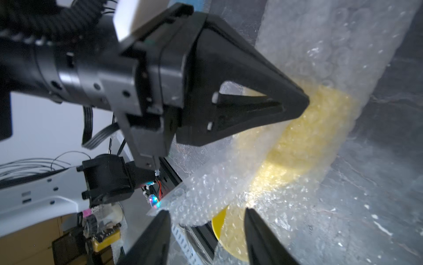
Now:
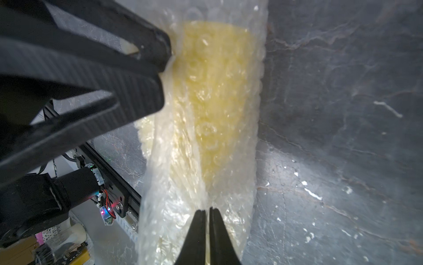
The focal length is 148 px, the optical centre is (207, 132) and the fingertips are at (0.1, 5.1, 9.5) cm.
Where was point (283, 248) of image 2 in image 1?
out of view
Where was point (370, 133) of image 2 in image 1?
out of view
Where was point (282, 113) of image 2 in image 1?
[361, 152]
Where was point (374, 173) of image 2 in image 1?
out of view
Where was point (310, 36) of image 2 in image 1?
[400, 96]
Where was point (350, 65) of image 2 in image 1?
out of view
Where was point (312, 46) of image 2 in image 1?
[402, 104]
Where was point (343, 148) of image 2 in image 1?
[421, 193]
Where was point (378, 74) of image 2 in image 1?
out of view
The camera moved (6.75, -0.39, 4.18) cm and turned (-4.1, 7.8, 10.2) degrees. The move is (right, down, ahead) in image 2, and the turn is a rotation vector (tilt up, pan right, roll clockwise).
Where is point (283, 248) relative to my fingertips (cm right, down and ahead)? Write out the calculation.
Match in image 1: out of view, so can't triangulate
Depth by eye ≈ 14.9 cm
Right of the camera ≈ 7.7 cm
Down from the camera ≈ 11.0 cm
From the fingertips = (right, down, depth) − fingertips = (7.7, 11.0, 14.9) − (0.1, 5.1, 9.5) = (7.6, 5.9, 5.4) cm
Is that point where the fingertips would close? no
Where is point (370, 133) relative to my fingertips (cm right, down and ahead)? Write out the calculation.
Match in image 1: out of view, so can't triangulate
Depth by eye ≈ 9.8 cm
Right of the camera = (x − centre x) × depth ÷ focal length = (370 − 207) × 9.8 ÷ 148 = 10.8 cm
Down from the camera = (y − centre y) × depth ÷ focal length = (133 − 132) × 9.8 ÷ 148 = 0.1 cm
From the fingertips = (right, down, depth) − fingertips = (10.8, 0.1, 9.8) − (0.1, 5.1, 9.5) = (10.7, -5.0, 0.3) cm
Is that point where the fingertips would close? no
